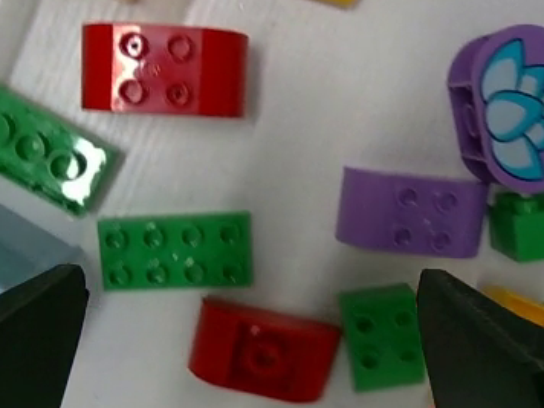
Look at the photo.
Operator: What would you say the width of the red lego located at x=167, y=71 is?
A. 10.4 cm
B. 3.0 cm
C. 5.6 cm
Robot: B.
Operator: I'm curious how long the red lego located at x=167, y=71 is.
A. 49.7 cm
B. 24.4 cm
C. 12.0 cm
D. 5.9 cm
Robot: D.
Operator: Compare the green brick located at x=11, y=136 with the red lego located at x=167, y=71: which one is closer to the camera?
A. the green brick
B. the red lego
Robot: B.
